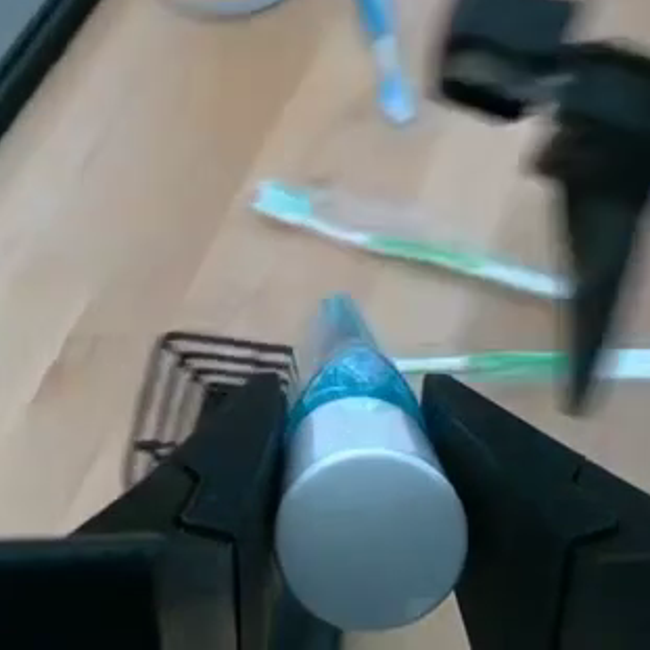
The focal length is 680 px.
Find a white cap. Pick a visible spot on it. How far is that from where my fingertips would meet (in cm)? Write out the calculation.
Where the fingertips would meet: at (352, 398), depth ≈ 11.0 cm
White cap: at (370, 525), depth ≈ 7.4 cm
Forward = object depth - fingertip depth = 7.4 - 11.0 = -3.6 cm
Right of the fingertips ≈ -0.1 cm
Down from the fingertips ≈ 0.8 cm
Distance = √(forward² + right² + down²) = √((-3.6)² + (-0.1)² + 0.8²) = 3.7 cm
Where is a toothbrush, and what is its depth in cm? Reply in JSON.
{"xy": [370, 9], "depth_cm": 42.0}
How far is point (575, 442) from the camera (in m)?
0.31
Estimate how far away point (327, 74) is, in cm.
41.0
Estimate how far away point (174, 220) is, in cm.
38.1
